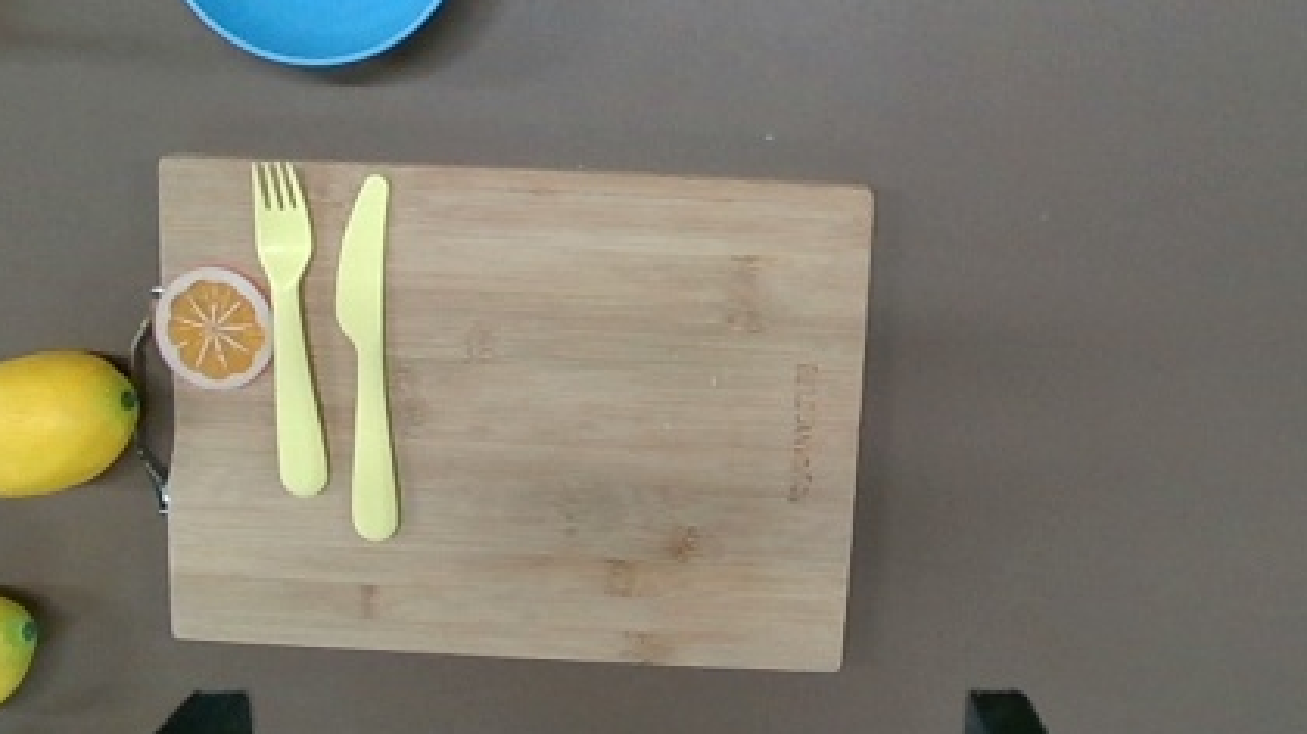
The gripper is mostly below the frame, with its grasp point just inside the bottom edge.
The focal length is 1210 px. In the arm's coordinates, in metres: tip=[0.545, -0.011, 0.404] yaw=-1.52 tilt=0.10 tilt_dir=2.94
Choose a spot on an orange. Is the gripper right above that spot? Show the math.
Orange: at (213, 318)
Where the gripper would land: (688, 236)
Gap right in the picture: about -0.221 m
Gap up in the picture: about -0.035 m
Picture right, in the arm's axes = (cos(yaw), sin(yaw)) = (cos(-1.52), sin(-1.52)) = (0.051, -0.999)
Picture up, in the arm's axes = (-sin(yaw), cos(yaw)) = (0.999, 0.051)
Move = gap right * picture right + gap up * picture up = -0.221 * (0.051, -0.999) + (-0.035) * (0.999, 0.051) = (-0.046, 0.219) m
Target = tip + move = (0.545, -0.011) + (-0.046, 0.219) = (0.499, 0.208) m
Length of the move = sqrt((-0.046)^2 + 0.219^2) = 0.224 m
Lined up (within 0.02 m)? 0.224 >= 0.02, so no
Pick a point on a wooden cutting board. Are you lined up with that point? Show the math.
Wooden cutting board: at (627, 356)
Where the gripper would land: (688, 236)
Gap right in the picture: about -0.030 m
Gap up in the picture: about -0.056 m
Picture right, in the arm's axes = (cos(yaw), sin(yaw)) = (cos(-1.52), sin(-1.52)) = (0.051, -0.999)
Picture up, in the arm's axes = (-sin(yaw), cos(yaw)) = (0.999, 0.051)
Move = gap right * picture right + gap up * picture up = -0.030 * (0.051, -0.999) + (-0.056) * (0.999, 0.051) = (-0.057, 0.027) m
Target = tip + move = (0.545, -0.011) + (-0.057, 0.027) = (0.488, 0.016) m
Length of the move = sqrt((-0.057)^2 + 0.027^2) = 0.063 m
Lined up (within 0.02 m)? 0.063 >= 0.02, so no
